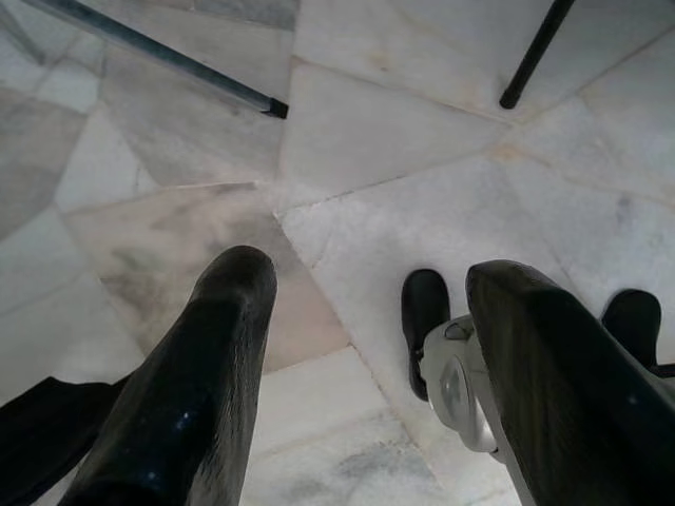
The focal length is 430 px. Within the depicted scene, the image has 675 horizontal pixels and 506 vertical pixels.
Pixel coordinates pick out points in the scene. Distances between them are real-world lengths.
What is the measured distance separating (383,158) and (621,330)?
0.420 metres

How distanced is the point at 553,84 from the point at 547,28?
0.099m

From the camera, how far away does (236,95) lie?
0.589m

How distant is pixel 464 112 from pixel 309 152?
0.237m

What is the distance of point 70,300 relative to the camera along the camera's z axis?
72.4 centimetres

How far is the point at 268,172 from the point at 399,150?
0.203 meters

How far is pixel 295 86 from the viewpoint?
658 mm

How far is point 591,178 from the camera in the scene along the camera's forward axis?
61.3 cm

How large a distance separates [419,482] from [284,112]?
23.38 inches

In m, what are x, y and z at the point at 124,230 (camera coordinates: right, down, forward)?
(-0.358, -0.042, 0.703)

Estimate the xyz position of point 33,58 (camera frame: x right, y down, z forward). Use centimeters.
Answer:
(-52.2, -33.3, 71.9)

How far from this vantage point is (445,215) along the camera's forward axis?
0.635 meters

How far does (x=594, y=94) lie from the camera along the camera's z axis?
60.8cm

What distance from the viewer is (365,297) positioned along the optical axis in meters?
0.647

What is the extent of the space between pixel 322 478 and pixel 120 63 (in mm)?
737

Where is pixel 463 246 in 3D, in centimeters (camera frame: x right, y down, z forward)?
(17.7, -1.4, 63.2)

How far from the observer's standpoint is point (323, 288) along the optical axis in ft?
2.154

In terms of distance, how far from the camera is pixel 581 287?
61.9 centimetres
